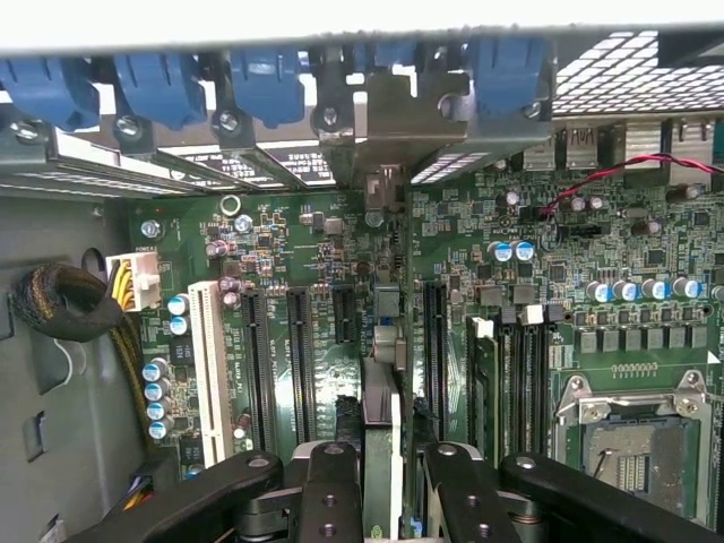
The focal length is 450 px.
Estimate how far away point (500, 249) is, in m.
0.196
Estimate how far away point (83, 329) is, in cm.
14.8
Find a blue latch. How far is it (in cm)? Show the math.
Position in the image: (270, 85)
Opposite edges: (234, 91), (299, 82)
Apparent span = √((299 − 234)² + (91 − 82)²) = 66 px
Physical span ≈ 1.2 cm
Depth = focal length × physical span / apparent span = 450 × 1.2 / 66 = 8.2 cm
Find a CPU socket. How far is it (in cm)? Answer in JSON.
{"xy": [634, 434], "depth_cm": 21.2}
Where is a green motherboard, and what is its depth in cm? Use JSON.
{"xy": [282, 243], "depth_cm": 20.0}
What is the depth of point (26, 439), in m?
0.144
